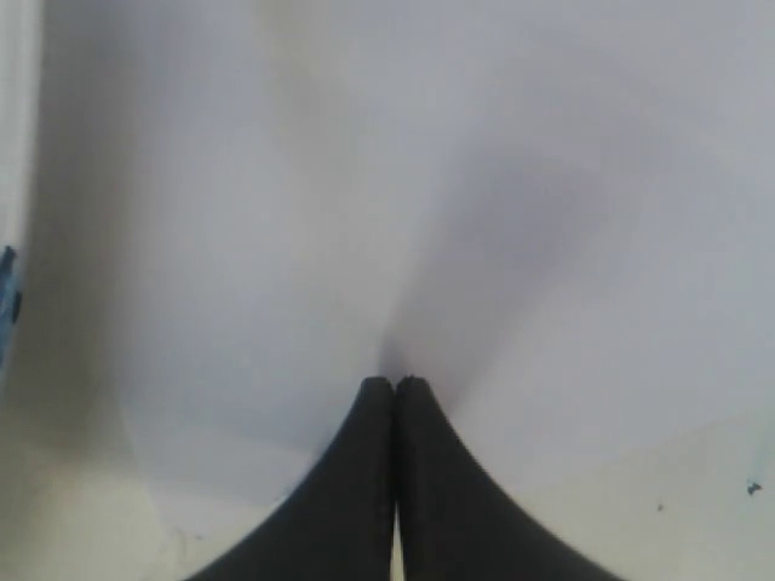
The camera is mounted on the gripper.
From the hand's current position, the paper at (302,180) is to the left.
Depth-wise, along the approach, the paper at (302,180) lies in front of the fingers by 1.7 centimetres.
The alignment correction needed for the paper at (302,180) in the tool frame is 1.8 centimetres to the left and 4.6 centimetres up.
